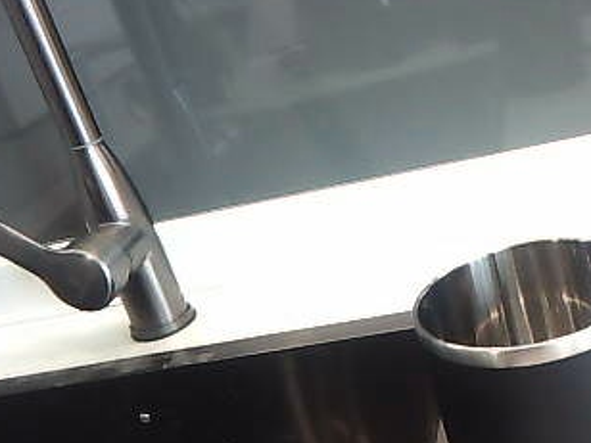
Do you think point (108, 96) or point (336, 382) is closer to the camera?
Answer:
Point (336, 382).
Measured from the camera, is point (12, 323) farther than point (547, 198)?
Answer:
Yes.
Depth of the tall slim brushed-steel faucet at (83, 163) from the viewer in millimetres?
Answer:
605 millimeters.
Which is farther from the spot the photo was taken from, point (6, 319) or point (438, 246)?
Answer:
Point (6, 319).
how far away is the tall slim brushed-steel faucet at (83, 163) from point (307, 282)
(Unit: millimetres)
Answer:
173 millimeters.
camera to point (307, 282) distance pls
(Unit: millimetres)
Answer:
649 millimeters.
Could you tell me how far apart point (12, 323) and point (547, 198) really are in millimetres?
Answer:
447 millimeters.
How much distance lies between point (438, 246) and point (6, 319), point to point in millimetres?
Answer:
366 millimeters.
